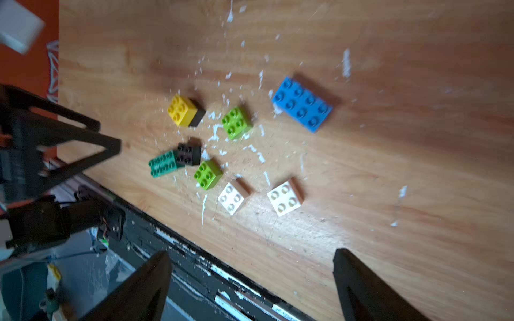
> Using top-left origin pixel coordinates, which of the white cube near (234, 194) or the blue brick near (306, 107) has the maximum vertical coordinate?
the white cube
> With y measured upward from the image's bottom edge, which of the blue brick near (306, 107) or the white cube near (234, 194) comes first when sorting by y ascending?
the white cube
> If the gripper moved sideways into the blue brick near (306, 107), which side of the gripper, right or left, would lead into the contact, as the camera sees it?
right
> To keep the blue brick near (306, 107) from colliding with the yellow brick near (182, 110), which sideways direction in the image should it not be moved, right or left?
left
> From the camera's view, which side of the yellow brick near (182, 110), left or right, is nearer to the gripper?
right
